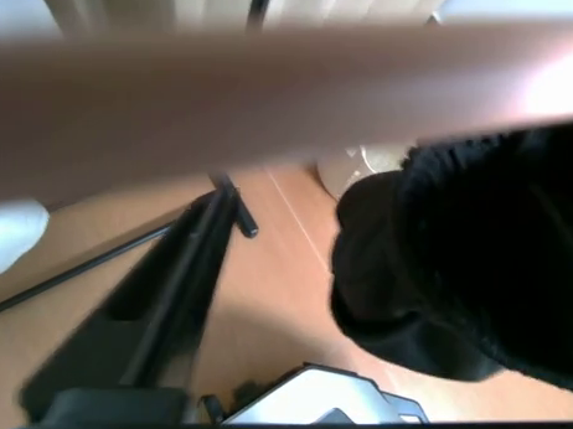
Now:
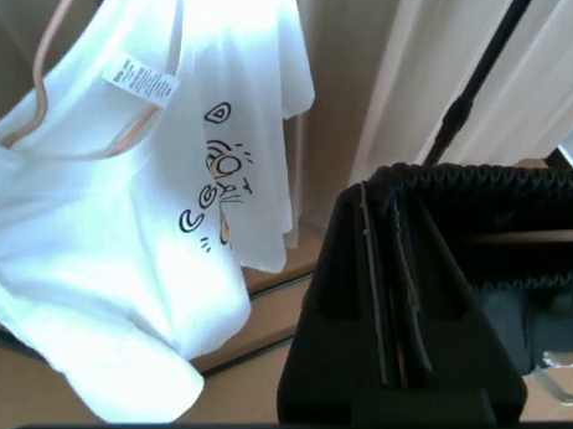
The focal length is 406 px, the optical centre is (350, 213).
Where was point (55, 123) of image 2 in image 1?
out of view
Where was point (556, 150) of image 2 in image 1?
[431, 16]
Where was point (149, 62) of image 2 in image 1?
out of view
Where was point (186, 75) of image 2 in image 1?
out of view
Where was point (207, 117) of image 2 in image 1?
out of view
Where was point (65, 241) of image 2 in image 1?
out of view
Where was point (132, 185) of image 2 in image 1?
out of view
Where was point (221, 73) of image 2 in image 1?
out of view
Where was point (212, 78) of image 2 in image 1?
out of view
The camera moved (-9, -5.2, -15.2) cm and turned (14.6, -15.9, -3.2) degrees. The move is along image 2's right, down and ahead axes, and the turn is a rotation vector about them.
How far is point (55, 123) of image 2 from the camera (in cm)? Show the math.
Same point in image 1: out of view, so can't triangulate
Estimated depth: about 24.1 cm
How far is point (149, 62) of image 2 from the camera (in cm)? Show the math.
Same point in image 1: out of view, so can't triangulate
Estimated depth: about 29.8 cm
